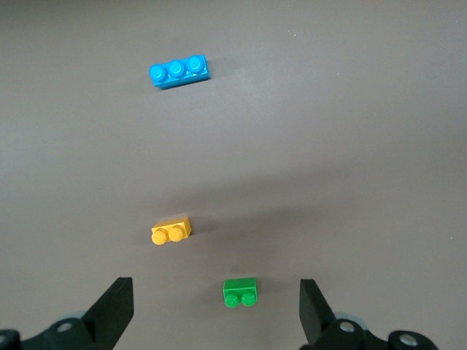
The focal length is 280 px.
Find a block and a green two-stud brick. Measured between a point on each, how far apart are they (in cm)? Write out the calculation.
Block: at (185, 71), depth: about 46.4 cm
Green two-stud brick: at (238, 289), depth: about 53.5 cm
Offset across the image: about 39.8 cm
Depth offset = 53.5 - 46.4 = 7.1 cm
Total distance = sqrt(offset across the image^2 + depth offset^2) = sqrt(39.8^2 + 7.1^2) = 40.4 cm
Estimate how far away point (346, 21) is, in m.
0.487
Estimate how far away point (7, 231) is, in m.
0.568
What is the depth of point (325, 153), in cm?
52.4
